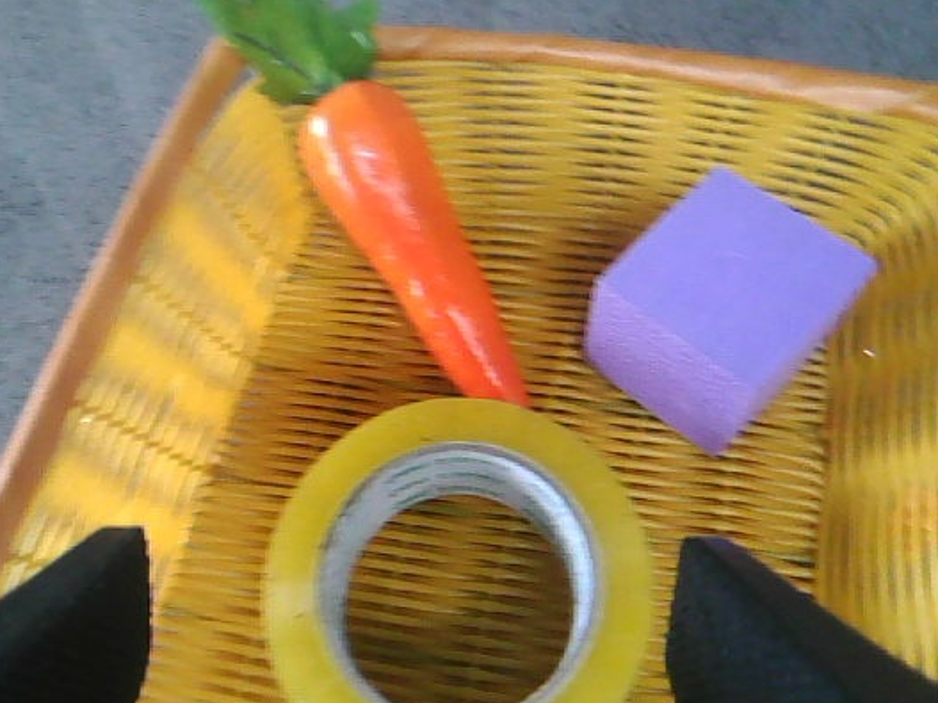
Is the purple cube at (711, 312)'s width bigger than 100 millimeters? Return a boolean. False
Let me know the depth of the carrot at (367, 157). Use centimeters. It's roughly 30.4 centimeters from the lens.
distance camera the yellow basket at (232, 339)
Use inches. It's about 12.7 inches away.
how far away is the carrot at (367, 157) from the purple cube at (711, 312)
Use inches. roughly 5.0 inches
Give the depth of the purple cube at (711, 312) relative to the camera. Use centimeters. I'd estimate 26.4 centimeters.
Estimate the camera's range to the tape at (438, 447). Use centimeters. The tape at (438, 447) sits about 26.8 centimeters away.
